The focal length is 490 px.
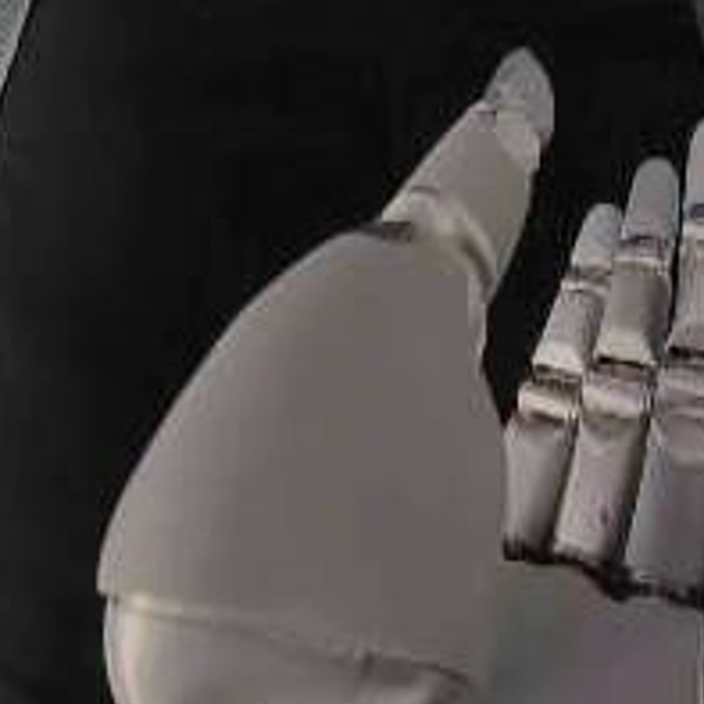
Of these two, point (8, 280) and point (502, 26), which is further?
point (8, 280)

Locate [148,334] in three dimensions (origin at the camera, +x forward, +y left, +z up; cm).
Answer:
(94.4, 40.8, 2.2)

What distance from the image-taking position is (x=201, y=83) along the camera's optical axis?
3.214 feet

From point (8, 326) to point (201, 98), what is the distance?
2.329 ft

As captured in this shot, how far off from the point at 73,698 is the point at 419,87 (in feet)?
4.09

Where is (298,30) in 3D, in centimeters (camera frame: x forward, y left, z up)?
(90.0, 12.5, 51.3)

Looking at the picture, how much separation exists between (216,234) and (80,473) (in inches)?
20.15

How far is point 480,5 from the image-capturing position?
761 millimetres

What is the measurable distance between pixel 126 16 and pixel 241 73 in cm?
49.6

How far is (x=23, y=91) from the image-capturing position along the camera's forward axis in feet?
4.25

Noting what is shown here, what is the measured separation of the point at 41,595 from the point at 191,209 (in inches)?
30.97

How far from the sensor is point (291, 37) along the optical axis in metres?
0.90

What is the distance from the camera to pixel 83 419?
988mm

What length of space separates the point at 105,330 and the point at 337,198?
561mm

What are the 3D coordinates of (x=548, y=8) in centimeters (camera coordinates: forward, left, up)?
(71.2, -33.1, 48.2)

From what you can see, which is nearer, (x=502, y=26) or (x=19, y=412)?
(x=502, y=26)

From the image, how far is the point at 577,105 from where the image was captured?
68.1 centimetres

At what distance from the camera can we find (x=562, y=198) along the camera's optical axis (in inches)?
26.50

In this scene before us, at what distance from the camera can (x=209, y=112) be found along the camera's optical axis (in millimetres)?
959

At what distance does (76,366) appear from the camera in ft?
3.33
